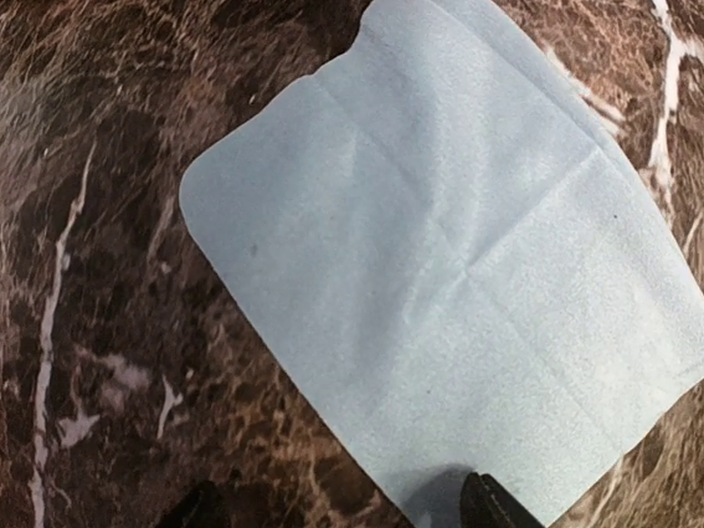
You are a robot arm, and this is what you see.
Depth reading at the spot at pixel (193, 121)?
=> Approx. 10.8 cm
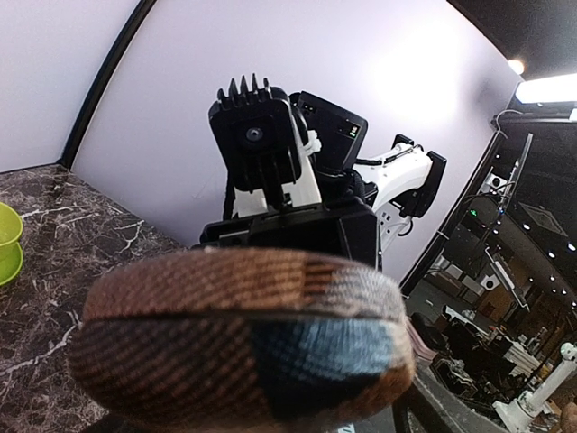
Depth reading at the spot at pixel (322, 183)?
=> Approx. 24.5 cm
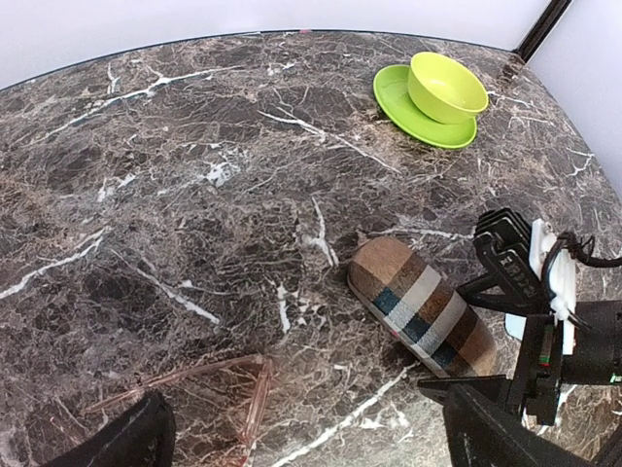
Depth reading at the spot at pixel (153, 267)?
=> Approx. 26.2 cm
